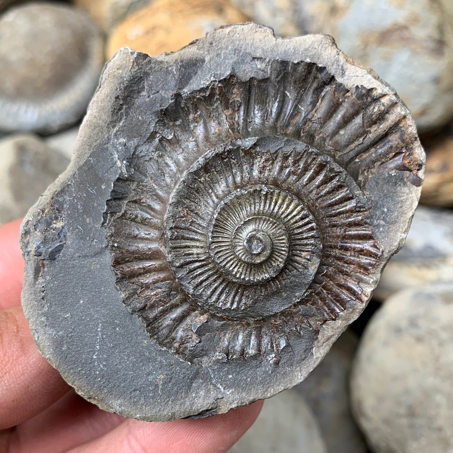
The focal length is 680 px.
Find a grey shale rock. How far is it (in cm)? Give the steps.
Pixel: (217, 222)
Edges: (67, 380), (364, 70)
Apparent size = √((364 − 67)² + (380 − 70)²) = 429 px
True size ≈ 8.7 cm
Depth = focal length × true size ÷ apparent size = 680 × 8.7 ÷ 429 = 13.8 cm
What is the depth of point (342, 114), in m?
0.136
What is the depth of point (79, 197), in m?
0.137
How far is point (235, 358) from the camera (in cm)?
14.0
